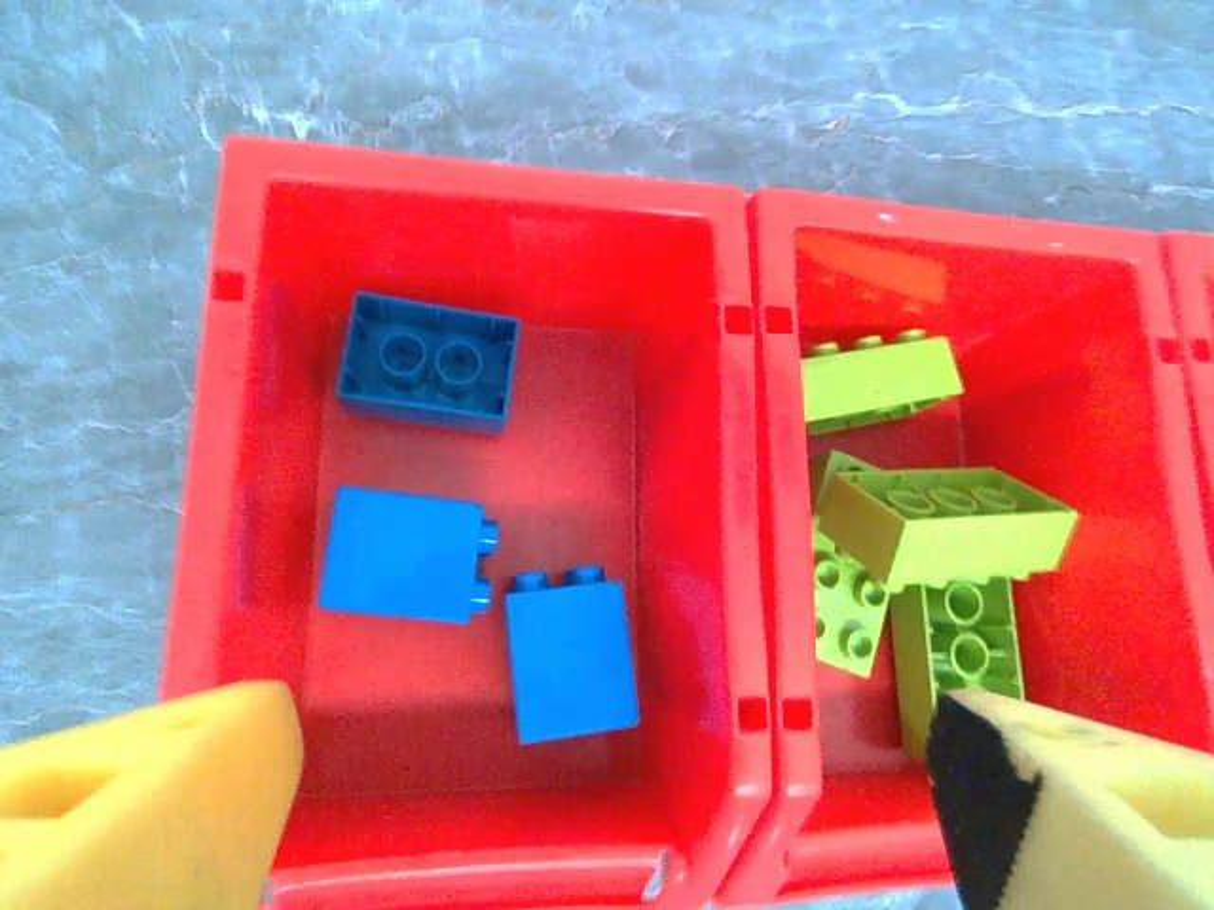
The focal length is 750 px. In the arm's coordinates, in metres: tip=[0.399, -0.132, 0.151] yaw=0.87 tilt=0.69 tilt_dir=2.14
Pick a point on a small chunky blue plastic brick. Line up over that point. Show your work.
Small chunky blue plastic brick: pixel (403, 558)
Spot straight below the gripper: (515, 671)
Offset right in the picture ≈ -0.030 m
Offset up in the picture ≈ 0.030 m
Picture right, in the arm's axes = (cos(yaw), sin(yaw)) = (cos(0.87), sin(0.87)) = (0.645, 0.764)
Picture up, in the arm's axes = (-sin(yaw), cos(yaw)) = (-0.764, 0.645)
Move = offset right × picture right + offset up × picture up = -0.030 × (0.645, 0.764) + 0.030 × (-0.764, 0.645) = (-0.042, -0.004) m
Target = tip + move = (0.399, -0.132) + (-0.042, -0.004) = (0.357, -0.136) m
Distance to move = √((-0.042)² + (-0.004)²) = 0.042 m
Lined up already (within 0.02 m)? 0.042 ≥ 0.02, so no
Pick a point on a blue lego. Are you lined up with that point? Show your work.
Blue lego: pixel (427, 364)
Spot straight below the gripper: (515, 671)
Offset right in the picture ≈ -0.025 m
Offset up in the picture ≈ 0.087 m
Picture right, in the arm's axes = (cos(yaw), sin(yaw)) = (cos(0.87), sin(0.87)) = (0.645, 0.764)
Picture up, in the arm's axes = (-sin(yaw), cos(yaw)) = (-0.764, 0.645)
Move = offset right × picture right + offset up × picture up = -0.025 × (0.645, 0.764) + 0.087 × (-0.764, 0.645) = (-0.083, 0.037) m
Target = tip + move = (0.399, -0.132) + (-0.083, 0.037) = (0.316, -0.095) m
Distance to move = √((-0.083)² + 0.037²) = 0.091 m
Lined up (within 0.02 m)? 0.091 ≥ 0.02, so no
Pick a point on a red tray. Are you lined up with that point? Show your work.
Red tray: pixel (621, 465)
Spot straight below the gripper: (515, 671)
Offset right in the picture ≈ 0.036 m
Offset up in the picture ≈ 0.062 m
Picture right, in the arm's axes = (cos(yaw), sin(yaw)) = (cos(0.87), sin(0.87)) = (0.645, 0.764)
Picture up, in the arm's axes = (-sin(yaw), cos(yaw)) = (-0.764, 0.645)
Move = offset right × picture right + offset up × picture up = 0.036 × (0.645, 0.764) + 0.062 × (-0.764, 0.645) = (-0.024, 0.067) m
Target = tip + move = (0.399, -0.132) + (-0.024, 0.067) = (0.375, -0.065) m
Distance to move = √((-0.024)² + 0.067²) = 0.071 m
Lined up (within 0.02 m)? 0.071 ≥ 0.02, so no
